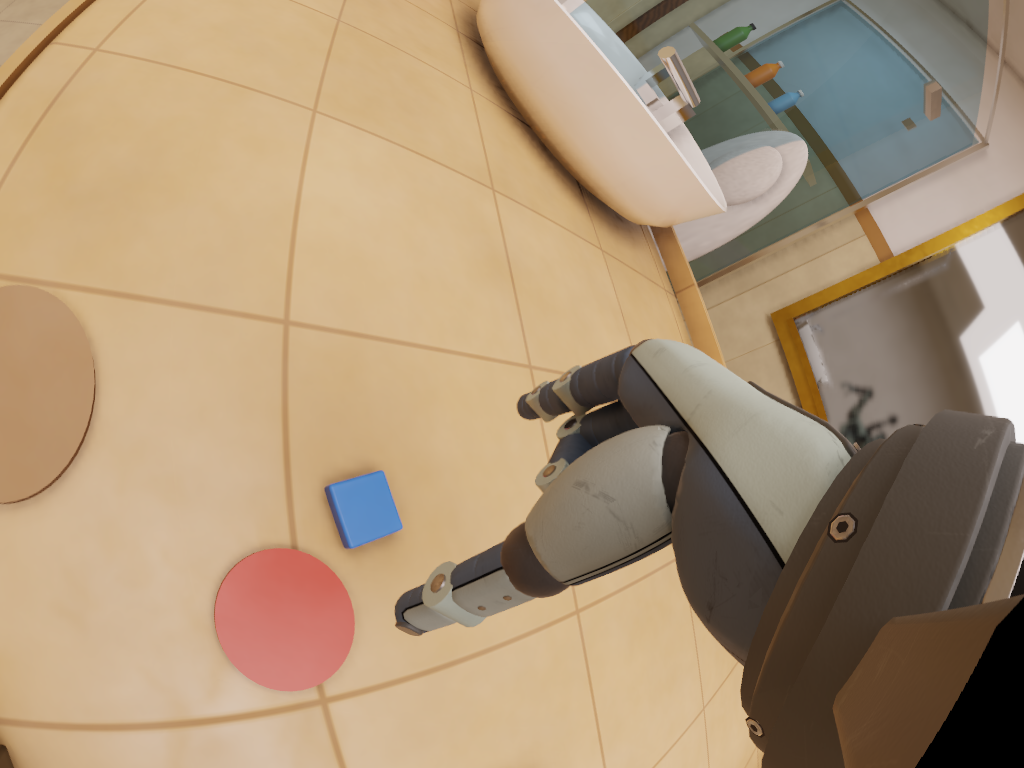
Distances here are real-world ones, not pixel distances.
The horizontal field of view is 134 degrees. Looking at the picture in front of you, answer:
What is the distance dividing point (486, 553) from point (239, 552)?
0.138 metres

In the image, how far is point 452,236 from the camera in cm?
34.7

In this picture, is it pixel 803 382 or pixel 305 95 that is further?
pixel 803 382

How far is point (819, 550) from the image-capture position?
40 mm

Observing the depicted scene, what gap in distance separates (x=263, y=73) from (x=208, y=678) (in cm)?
40.7

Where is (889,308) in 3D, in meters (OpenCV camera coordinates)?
(1.426, -0.285, 1.196)

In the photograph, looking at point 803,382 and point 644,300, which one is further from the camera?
point 803,382

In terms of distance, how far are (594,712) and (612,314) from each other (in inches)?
16.54

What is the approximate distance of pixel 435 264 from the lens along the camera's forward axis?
321mm

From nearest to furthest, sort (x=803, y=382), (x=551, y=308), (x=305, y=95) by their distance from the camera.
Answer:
(x=305, y=95), (x=551, y=308), (x=803, y=382)

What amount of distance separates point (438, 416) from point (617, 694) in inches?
10.84

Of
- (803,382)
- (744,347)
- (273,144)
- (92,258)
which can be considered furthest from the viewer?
(744,347)

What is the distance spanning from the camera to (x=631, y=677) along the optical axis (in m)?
0.313

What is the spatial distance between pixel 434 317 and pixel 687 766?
0.531 m

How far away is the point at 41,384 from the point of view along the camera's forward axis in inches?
4.29

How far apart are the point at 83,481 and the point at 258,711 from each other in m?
0.127

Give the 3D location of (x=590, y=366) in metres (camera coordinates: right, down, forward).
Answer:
(0.026, -0.006, 0.140)

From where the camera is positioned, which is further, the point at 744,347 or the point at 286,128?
the point at 744,347

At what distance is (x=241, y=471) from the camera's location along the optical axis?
0.176 m

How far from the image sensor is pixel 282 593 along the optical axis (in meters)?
0.165

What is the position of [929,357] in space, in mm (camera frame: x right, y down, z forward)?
(1524, -97, 1072)

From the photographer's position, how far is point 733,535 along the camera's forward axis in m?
0.056

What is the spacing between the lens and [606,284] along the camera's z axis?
529 mm
